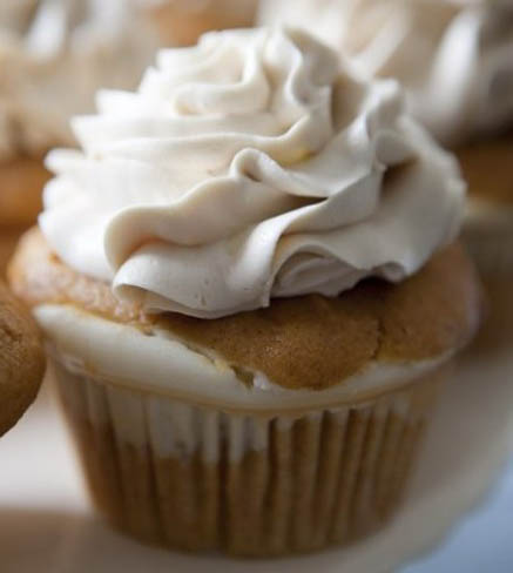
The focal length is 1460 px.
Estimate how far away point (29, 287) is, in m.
0.242
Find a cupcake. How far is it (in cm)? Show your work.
Position in the image: (249, 296)
Edge pixels: (240, 554), (263, 28)
Span in pixels = √((263 − 240)² + (554 − 28)²) = 527 px
Physical span ≈ 8.6 cm
Depth = focal length × physical span ÷ span in pixels = 1460 × 8.6 ÷ 527 = 23.8 cm
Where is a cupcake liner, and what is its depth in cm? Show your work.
Position in the image: (242, 465)
Edge pixels: (83, 462), (407, 472)
Span in pixels = √((407 − 83)² + (472 − 462)²) = 324 px
Physical span ≈ 5.5 cm
Depth = focal length × physical span ÷ span in pixels = 1460 × 5.5 ÷ 324 = 24.8 cm
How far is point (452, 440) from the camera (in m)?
0.285
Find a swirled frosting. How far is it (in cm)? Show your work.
Position in the image: (248, 180)
Edge pixels: (47, 194), (456, 166)
Span in pixels = √((456 − 47)² + (194 − 166)²) = 410 px
Physical span ≈ 6.6 cm
Depth = focal length × physical span ÷ span in pixels = 1460 × 6.6 ÷ 410 = 23.5 cm
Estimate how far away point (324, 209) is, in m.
0.230
